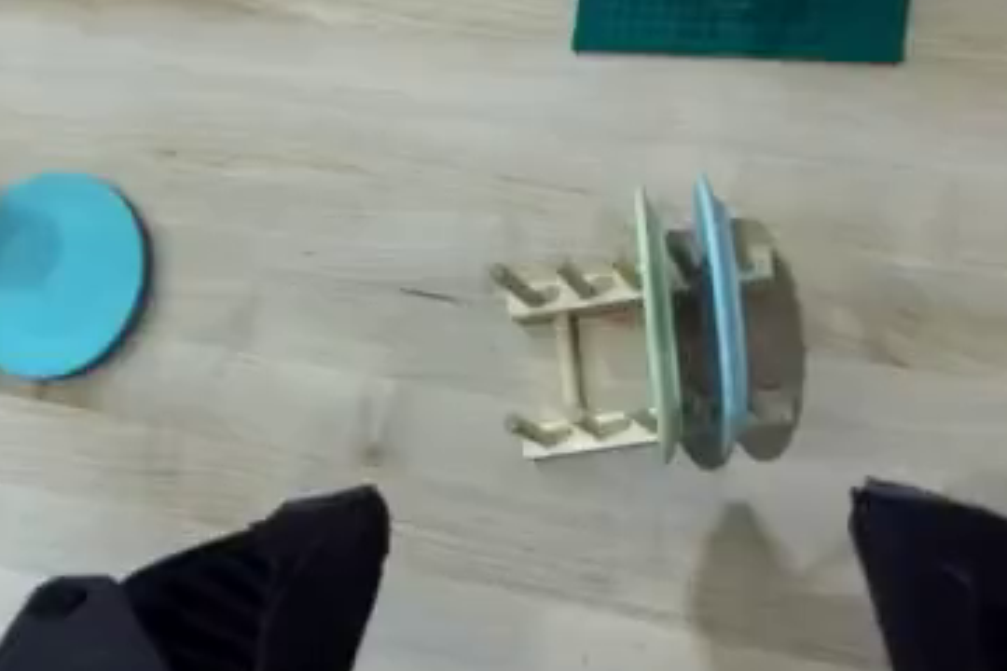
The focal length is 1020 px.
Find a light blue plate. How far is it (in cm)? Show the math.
Pixel: (57, 244)
Edges: (54, 174), (54, 376)
Size in the image = 376 − 174 = 202 px
True size ≈ 11.3 cm
Depth = focal length × true size ÷ size in the image = 1020 × 11.3 ÷ 202 = 57.1 cm
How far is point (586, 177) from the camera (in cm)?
50.3
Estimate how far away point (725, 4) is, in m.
0.49
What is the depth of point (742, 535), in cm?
46.9
